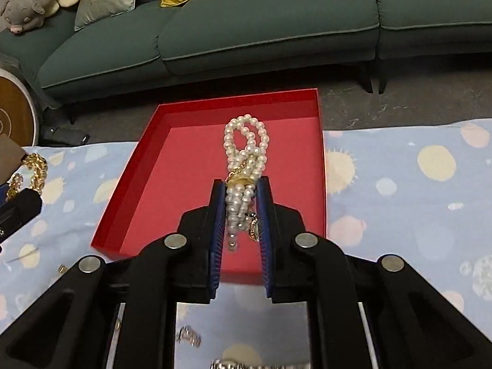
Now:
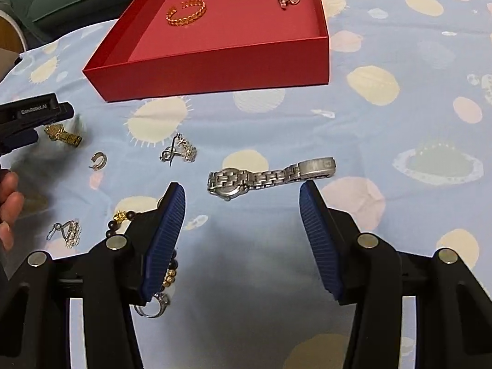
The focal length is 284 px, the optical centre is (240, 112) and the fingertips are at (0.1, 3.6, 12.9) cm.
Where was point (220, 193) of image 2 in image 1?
out of view
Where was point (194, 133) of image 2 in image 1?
[200, 327]
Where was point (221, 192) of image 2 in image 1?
out of view
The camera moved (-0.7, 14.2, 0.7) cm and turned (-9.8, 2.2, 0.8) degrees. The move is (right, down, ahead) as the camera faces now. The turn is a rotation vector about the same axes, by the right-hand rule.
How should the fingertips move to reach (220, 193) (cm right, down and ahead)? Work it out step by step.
In image 1: out of view, so can't triangulate
Estimated depth ≈ 19.2 cm
Right of the camera = (x - centre x) × depth / focal length = (220 - 240) × 19.2 / 284 = -1.4 cm
Down from the camera = (y - centre y) × depth / focal length = (193 - 112) × 19.2 / 284 = 5.5 cm
Offset = (right, down, depth) - fingertips = (-1.4, 5.5, 19.2) - (0.1, 3.6, 12.9) = (-1.5, 1.9, 6.3) cm
If I closed now, would that point be between the fingertips? no
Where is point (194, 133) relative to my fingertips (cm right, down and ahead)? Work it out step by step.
In image 1: (200, 327)
Lens distortion: too large to triangulate
Estimated depth ≈ 23.2 cm
Right of the camera = (x - centre x) × depth / focal length = (194 - 240) × 23.2 / 284 = -3.8 cm
Down from the camera = (y - centre y) × depth / focal length = (133 - 112) × 23.2 / 284 = 1.7 cm
Offset = (right, down, depth) - fingertips = (-3.8, 1.7, 23.2) - (0.1, 3.6, 12.9) = (-3.9, -1.9, 10.3) cm
If I closed now, would that point be between the fingertips? no
